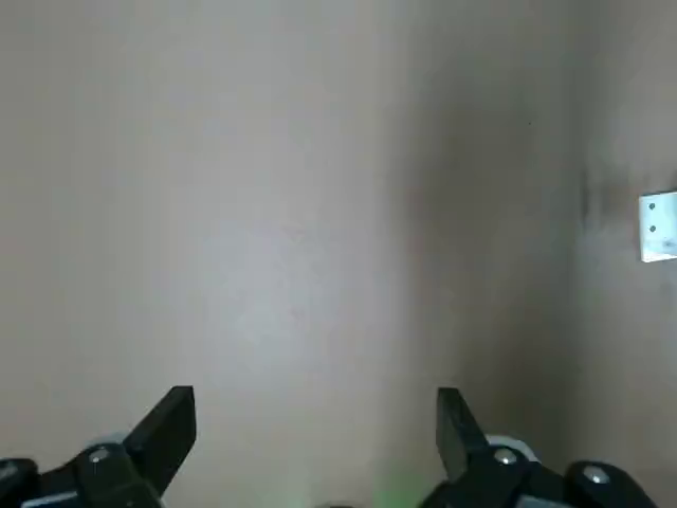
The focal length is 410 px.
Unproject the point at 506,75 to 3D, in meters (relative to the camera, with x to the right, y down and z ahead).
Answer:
(0.234, -0.260, 0.575)

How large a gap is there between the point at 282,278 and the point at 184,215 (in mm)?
174

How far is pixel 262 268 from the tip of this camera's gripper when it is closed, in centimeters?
48.1

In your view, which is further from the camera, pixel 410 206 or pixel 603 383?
pixel 603 383

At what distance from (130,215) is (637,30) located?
769mm

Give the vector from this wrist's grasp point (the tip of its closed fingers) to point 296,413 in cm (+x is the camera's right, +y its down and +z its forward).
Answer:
(-6.2, 19.7, 50.6)

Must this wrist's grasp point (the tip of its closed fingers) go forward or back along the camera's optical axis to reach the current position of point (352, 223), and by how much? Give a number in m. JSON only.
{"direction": "forward", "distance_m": 0.455}

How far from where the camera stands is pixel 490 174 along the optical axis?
1.963ft

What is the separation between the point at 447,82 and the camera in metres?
0.577

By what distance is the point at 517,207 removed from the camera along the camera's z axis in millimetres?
607

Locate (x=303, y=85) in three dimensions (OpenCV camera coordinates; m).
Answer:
(-0.053, -0.247, 0.579)

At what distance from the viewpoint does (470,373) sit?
649 millimetres

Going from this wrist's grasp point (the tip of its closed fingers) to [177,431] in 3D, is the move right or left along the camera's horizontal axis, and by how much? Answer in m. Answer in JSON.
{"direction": "left", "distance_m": 0.043}

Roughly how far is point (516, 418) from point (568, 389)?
0.094 metres

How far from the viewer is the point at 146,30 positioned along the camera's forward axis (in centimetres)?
56.8

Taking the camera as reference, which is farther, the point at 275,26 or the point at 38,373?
the point at 38,373

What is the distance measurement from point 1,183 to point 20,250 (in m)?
0.101

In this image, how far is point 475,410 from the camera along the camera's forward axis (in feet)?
2.163

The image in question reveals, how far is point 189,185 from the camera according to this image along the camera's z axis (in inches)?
23.78

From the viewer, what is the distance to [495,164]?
1.955 feet

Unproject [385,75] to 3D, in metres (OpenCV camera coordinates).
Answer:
(0.064, -0.260, 0.576)

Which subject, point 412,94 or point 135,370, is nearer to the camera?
point 412,94

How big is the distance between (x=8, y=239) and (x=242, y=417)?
45.2 cm

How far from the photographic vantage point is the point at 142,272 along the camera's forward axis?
62.7cm

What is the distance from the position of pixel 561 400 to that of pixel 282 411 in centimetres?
44.8
